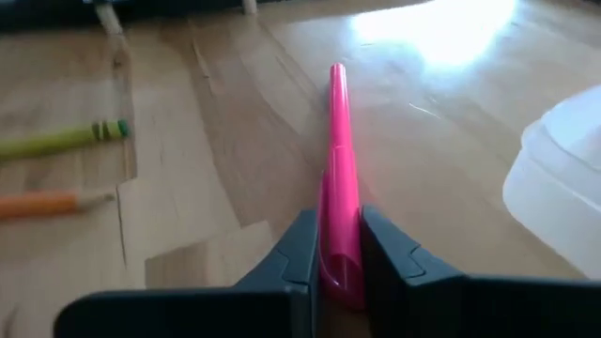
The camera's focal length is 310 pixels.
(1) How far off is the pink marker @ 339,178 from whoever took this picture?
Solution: 11.1 cm
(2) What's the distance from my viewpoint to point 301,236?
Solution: 8.2 cm
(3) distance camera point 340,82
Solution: 18.1 cm
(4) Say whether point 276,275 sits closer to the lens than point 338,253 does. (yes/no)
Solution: yes
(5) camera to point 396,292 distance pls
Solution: 6.3 cm
